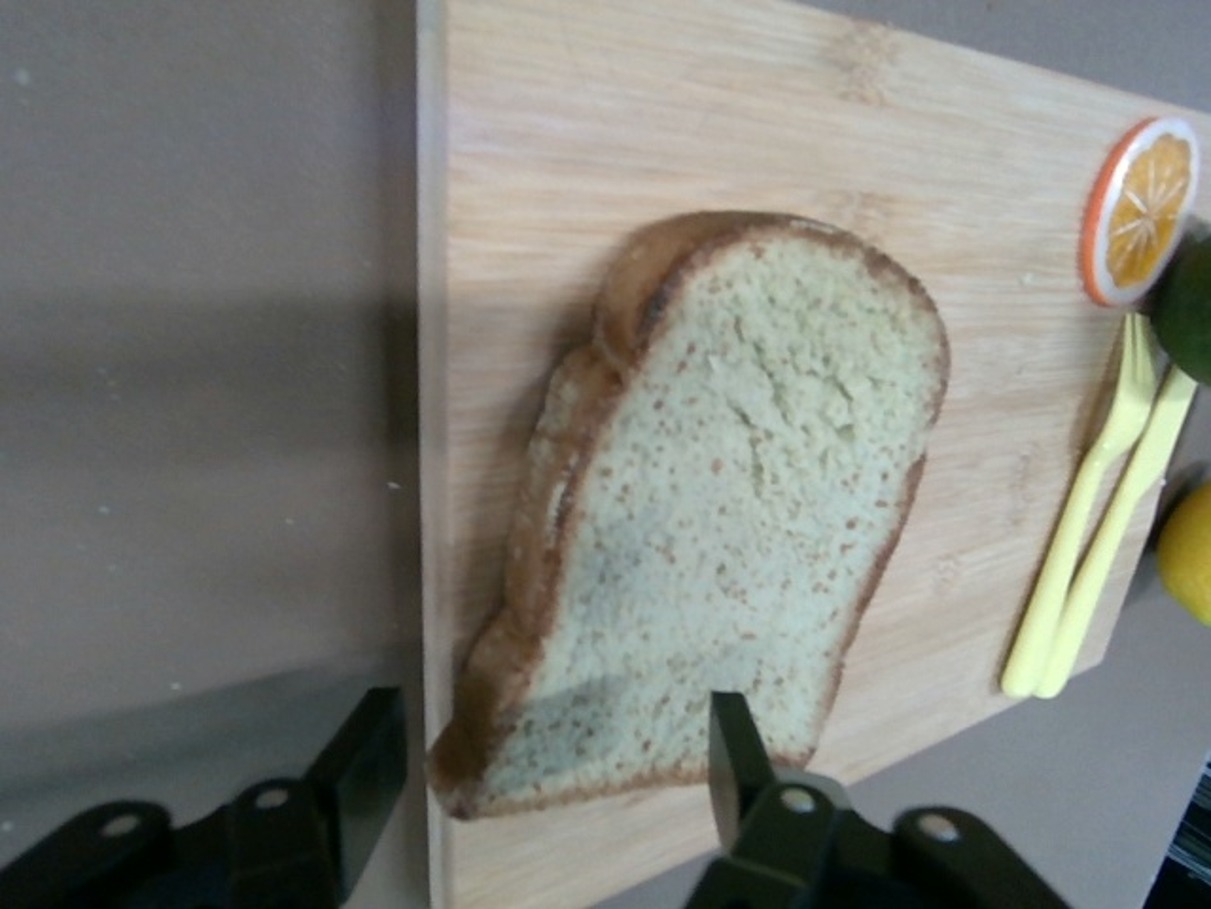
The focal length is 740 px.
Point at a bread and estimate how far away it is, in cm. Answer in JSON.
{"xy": [729, 444], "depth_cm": 15.9}
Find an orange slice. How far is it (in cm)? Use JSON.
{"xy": [1141, 199], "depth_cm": 23.2}
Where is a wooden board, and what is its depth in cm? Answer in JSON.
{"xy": [581, 122], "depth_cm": 13.8}
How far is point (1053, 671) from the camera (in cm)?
30.7
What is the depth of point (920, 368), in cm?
18.1
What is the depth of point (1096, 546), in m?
0.299
